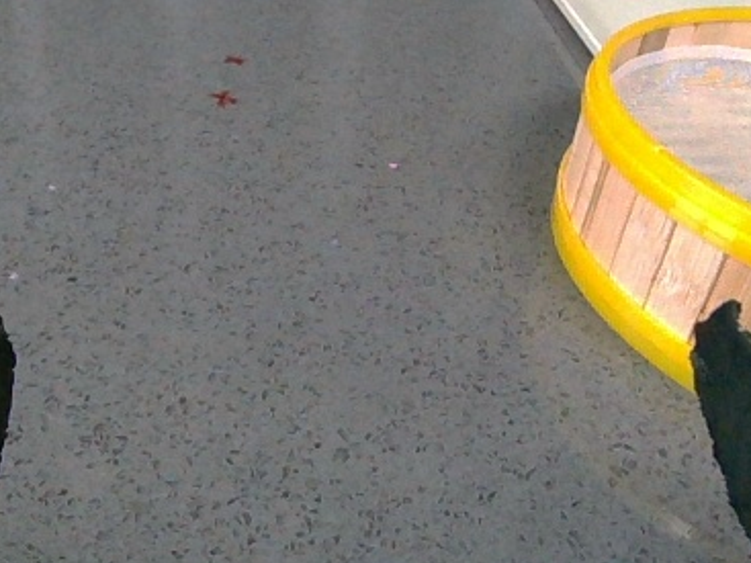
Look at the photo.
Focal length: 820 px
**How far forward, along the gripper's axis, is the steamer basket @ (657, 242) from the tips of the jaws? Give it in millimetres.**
136 mm

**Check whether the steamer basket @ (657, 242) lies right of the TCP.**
yes

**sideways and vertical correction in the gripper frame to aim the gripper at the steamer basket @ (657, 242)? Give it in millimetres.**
114 mm to the right; 79 mm down

